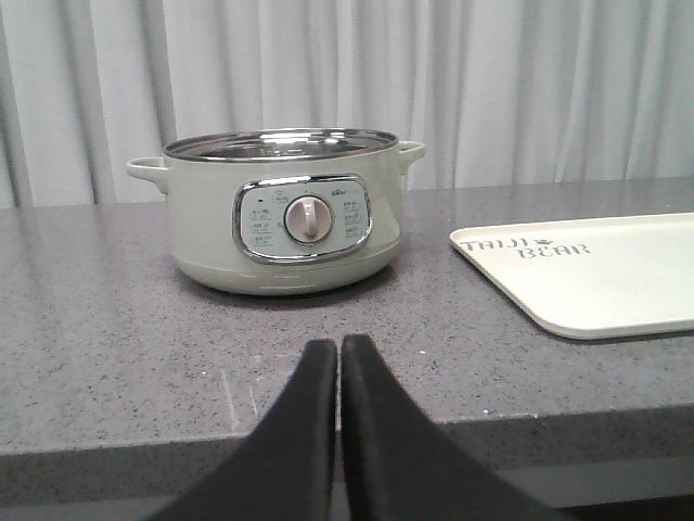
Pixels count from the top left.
<question>how far forward must the claw go to be level with the pot @ (284, 233)
Measure in inches. Round it. Answer in JSON.</question>
<answer>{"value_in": 12}</answer>
<question>Looking at the image, is the pot @ (284, 233) situated on the gripper's left or right? Answer in JSON.</question>
<answer>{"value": "left"}</answer>
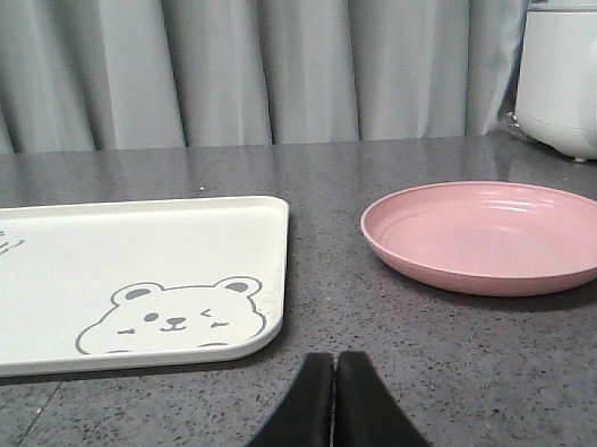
<question>how far forward must the claw go to be level with the tray @ (122, 273)
Measure in inches. Round it. Answer in JSON.</question>
<answer>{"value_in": 12}</answer>
<question>Looking at the image, is the pink plate @ (495, 237) situated on the gripper's left or right? Answer in JSON.</question>
<answer>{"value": "right"}</answer>
